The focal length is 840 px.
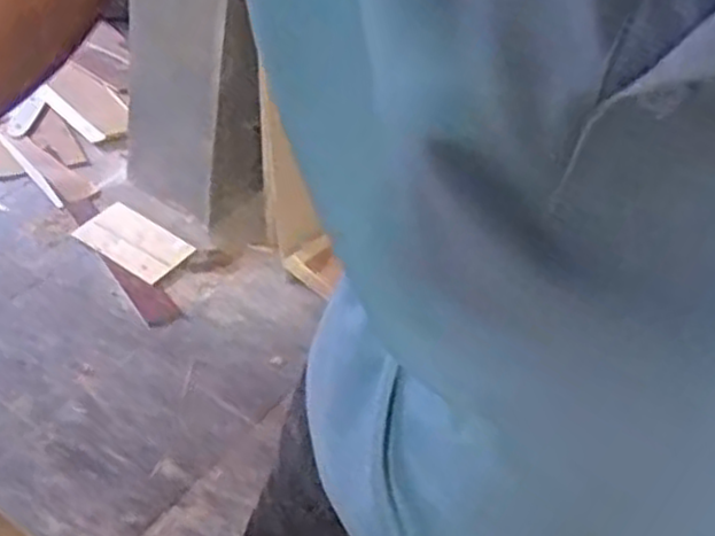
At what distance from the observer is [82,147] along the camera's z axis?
2.028m

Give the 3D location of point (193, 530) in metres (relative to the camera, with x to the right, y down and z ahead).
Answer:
(-0.254, 0.409, 1.272)

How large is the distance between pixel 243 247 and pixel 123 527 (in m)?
0.706

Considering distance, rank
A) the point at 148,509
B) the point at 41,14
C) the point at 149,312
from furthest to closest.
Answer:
the point at 149,312, the point at 148,509, the point at 41,14

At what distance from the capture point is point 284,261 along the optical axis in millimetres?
1783

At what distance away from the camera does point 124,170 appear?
1.954 m

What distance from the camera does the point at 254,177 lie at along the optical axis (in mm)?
1895

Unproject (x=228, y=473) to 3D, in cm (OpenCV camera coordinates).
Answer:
(-21.1, 33.8, 136.0)

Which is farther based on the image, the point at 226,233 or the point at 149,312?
the point at 226,233

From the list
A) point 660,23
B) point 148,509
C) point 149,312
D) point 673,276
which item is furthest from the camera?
point 149,312

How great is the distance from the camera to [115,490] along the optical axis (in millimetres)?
1341

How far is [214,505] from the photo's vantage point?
1319 millimetres

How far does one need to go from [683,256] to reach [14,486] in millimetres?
1338

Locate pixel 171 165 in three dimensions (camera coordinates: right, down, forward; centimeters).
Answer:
(-43.6, -24.0, 194.3)

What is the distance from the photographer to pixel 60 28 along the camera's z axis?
1.389 ft

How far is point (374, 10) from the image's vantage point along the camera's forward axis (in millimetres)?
276

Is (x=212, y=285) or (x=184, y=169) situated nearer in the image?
(x=212, y=285)

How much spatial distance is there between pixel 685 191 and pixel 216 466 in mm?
1228

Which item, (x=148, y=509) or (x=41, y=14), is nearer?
(x=41, y=14)

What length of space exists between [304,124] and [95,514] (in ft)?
3.744

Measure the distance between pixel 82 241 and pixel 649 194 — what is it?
1.714m

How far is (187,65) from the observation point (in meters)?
1.972

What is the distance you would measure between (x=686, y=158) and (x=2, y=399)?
53.90 inches
